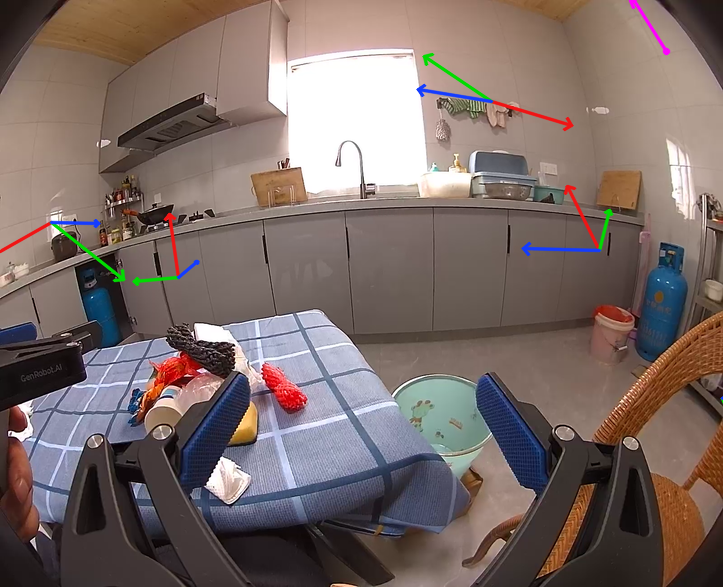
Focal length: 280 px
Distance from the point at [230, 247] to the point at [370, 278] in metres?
about 0.78 m
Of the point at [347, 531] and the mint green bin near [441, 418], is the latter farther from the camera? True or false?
true
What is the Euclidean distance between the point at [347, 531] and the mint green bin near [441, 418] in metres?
about 0.40 m
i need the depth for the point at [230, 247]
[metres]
about 1.38 m
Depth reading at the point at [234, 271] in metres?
about 1.43 m
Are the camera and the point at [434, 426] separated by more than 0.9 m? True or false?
false
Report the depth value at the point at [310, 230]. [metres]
about 1.33 m
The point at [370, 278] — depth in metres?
about 1.40 m
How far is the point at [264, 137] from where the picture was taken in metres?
about 1.68 m
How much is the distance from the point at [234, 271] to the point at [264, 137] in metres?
about 1.03 m
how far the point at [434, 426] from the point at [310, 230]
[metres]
about 1.06 m
